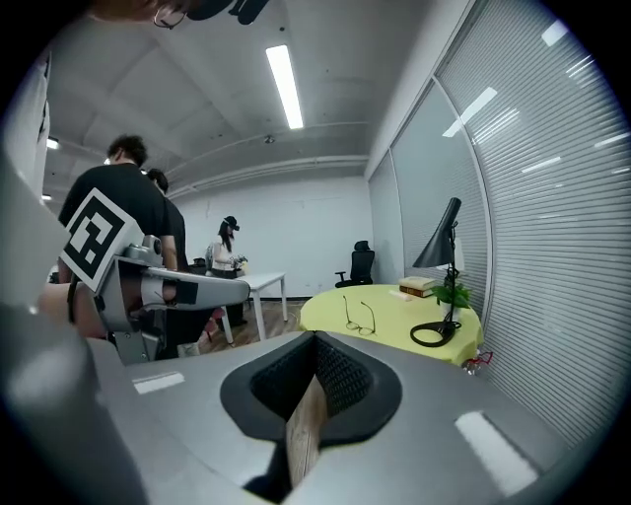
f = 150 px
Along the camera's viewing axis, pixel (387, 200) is 81.8 in out.
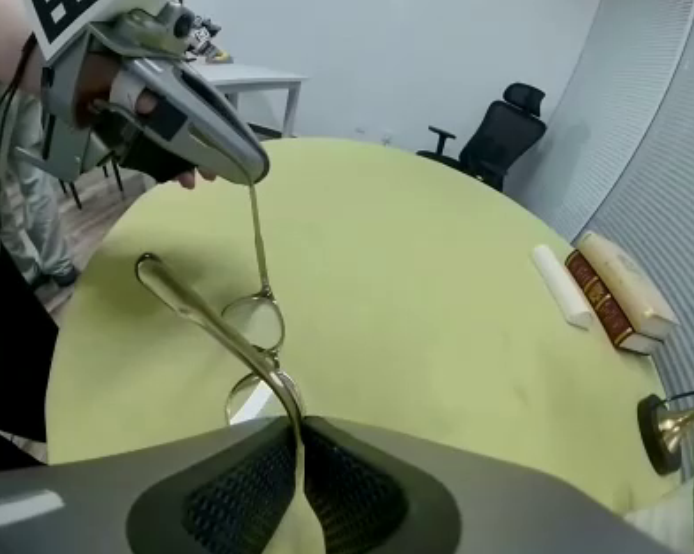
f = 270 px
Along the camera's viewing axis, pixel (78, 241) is 42.0 in out.
